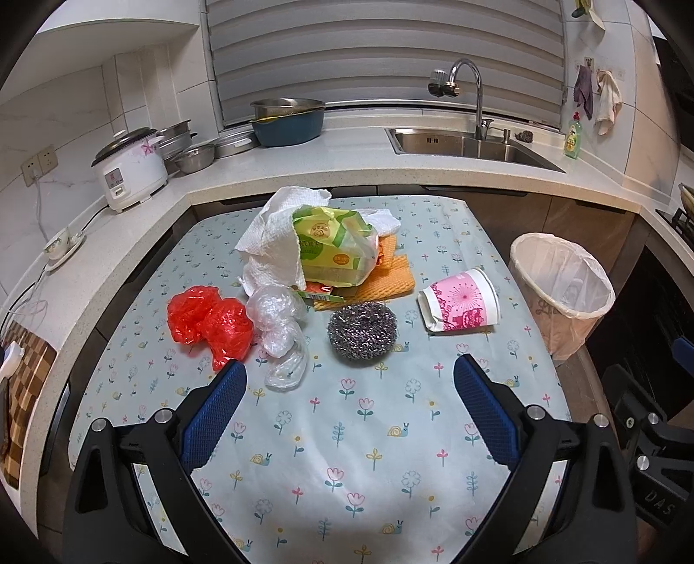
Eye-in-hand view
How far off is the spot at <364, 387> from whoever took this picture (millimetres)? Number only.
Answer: 263
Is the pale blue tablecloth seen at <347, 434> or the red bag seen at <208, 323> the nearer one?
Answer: pale blue tablecloth
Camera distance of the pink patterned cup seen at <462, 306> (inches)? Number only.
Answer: 11.4
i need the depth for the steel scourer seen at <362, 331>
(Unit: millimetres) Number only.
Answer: 268
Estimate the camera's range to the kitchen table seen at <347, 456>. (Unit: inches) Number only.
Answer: 8.2
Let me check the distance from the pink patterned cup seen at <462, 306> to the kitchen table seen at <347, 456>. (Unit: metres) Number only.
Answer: 0.205
